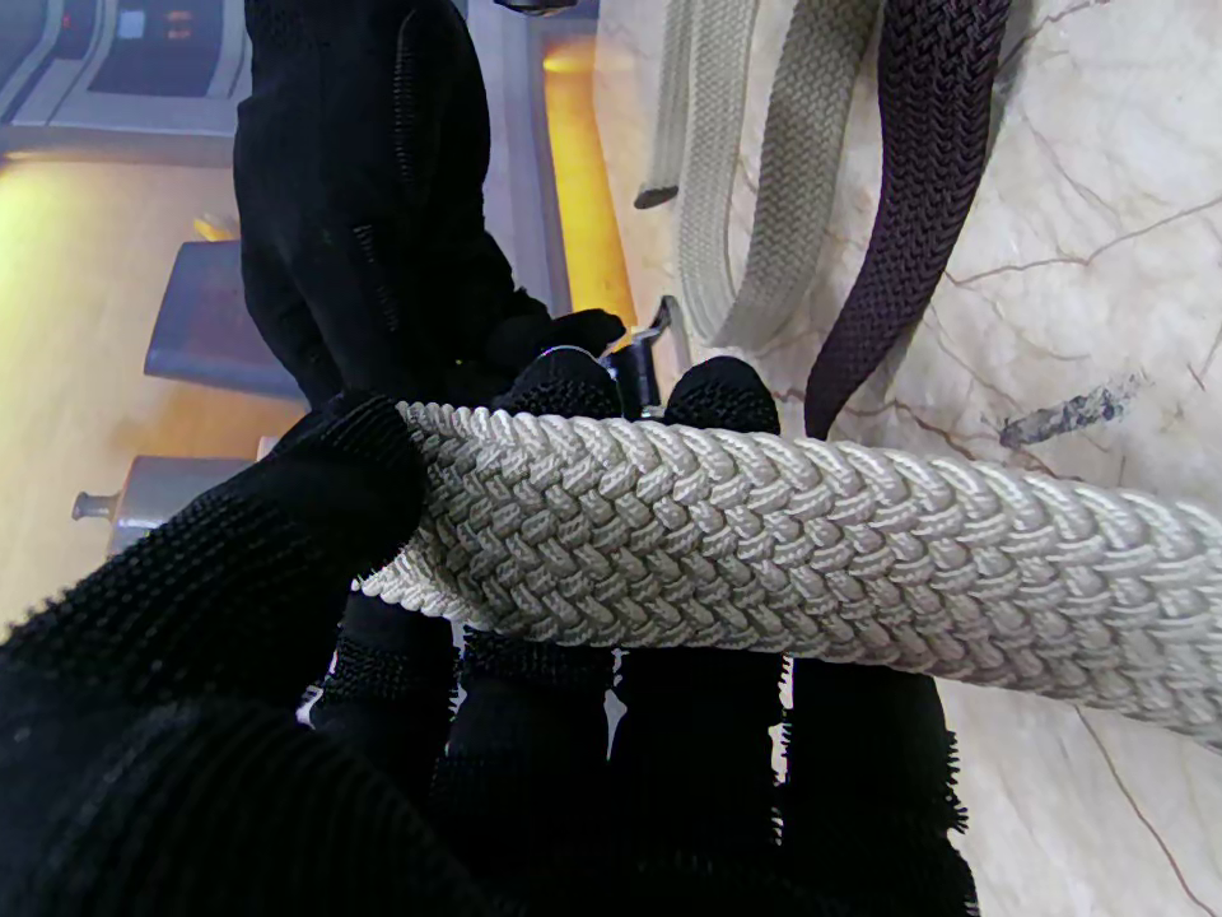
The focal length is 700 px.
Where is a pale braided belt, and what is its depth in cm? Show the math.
Position in the image: (616, 533)
Edges: (859, 661), (901, 452)
Size in pixels = √((901 − 859)² + (661 − 452)²) = 213 px
Actual size ≈ 3.0 cm
Depth = focal length × actual size / size in pixels = 700 × 3.0 / 213 = 9.9 cm
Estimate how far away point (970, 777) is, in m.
0.229
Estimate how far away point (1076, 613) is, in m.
0.092
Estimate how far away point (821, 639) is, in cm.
9.8
